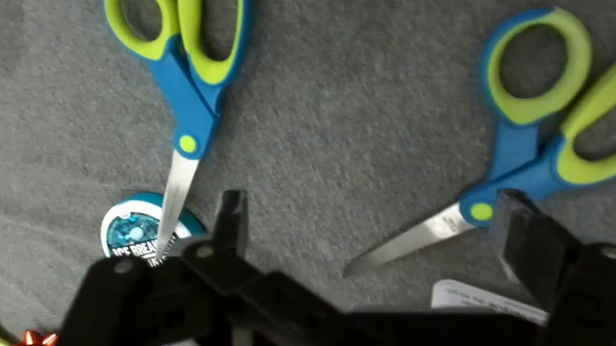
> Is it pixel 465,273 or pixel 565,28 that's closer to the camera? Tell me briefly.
Pixel 565,28.
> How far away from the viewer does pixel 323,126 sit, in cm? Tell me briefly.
Approximately 25.4 centimetres.
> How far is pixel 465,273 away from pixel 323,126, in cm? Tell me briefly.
My estimate is 11.6 centimetres.
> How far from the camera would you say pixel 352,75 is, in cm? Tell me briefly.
That's 23.7 centimetres.
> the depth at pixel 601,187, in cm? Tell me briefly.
The camera is 22.3 centimetres from pixel 601,187.
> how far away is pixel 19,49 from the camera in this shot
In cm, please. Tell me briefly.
Close to 29.5 centimetres.
